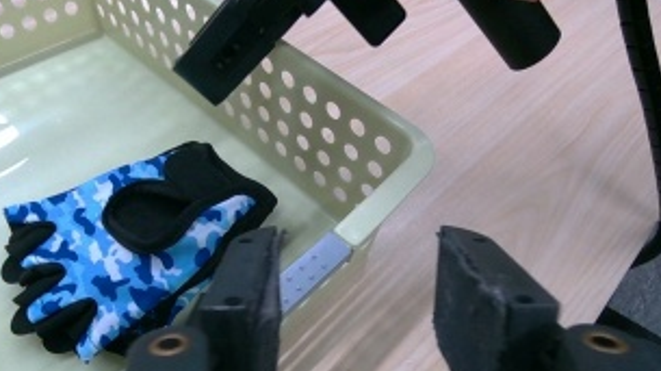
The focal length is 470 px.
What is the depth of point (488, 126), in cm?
33.6
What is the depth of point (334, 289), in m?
0.247
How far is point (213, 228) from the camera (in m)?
0.209
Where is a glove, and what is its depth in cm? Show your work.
Position in the image: (118, 246)
Endpoints: (18, 296), (273, 205)
Size in the image = √((273 − 18)² + (296 − 205)²) = 271 px
True size ≈ 12.4 cm
Distance = focal length × true size ÷ size in the image = 470 × 12.4 ÷ 271 = 21.5 cm
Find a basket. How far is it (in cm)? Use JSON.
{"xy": [24, 92], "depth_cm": 30.1}
